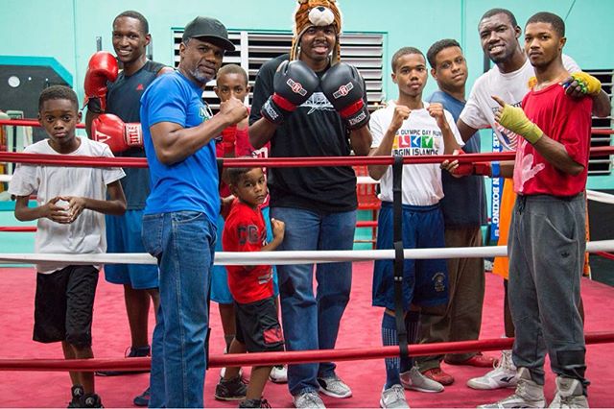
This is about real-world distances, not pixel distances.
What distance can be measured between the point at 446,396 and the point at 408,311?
1.05ft

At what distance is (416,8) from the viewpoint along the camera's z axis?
6660 mm

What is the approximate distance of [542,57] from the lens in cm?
209

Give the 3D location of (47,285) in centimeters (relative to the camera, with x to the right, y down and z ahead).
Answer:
(-83, 26, 229)

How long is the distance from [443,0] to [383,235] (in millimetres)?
4696

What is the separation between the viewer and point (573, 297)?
2.06 meters

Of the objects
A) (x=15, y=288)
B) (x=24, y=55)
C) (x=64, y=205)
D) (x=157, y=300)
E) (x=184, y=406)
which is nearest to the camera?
(x=184, y=406)

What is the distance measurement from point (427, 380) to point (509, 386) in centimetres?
31

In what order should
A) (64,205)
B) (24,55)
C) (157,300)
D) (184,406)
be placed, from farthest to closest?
(24,55) > (157,300) > (64,205) > (184,406)

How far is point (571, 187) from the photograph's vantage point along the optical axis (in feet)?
6.74

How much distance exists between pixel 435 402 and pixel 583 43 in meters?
5.37

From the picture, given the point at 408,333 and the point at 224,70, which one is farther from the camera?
the point at 224,70

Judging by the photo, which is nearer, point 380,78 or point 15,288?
point 15,288

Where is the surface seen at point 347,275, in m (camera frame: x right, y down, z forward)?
(0.14, 0.24, 2.43)

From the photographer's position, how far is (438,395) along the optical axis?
2.49 meters

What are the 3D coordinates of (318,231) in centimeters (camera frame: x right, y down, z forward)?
(4, 9, 237)

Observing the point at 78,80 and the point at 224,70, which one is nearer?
the point at 224,70

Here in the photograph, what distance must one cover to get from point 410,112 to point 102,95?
4.33 feet

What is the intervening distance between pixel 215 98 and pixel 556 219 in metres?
4.76

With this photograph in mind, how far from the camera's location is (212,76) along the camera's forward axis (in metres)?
1.93

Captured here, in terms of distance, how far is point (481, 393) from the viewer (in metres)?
2.52

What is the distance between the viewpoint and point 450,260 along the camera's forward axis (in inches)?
112

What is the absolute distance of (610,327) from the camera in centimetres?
354
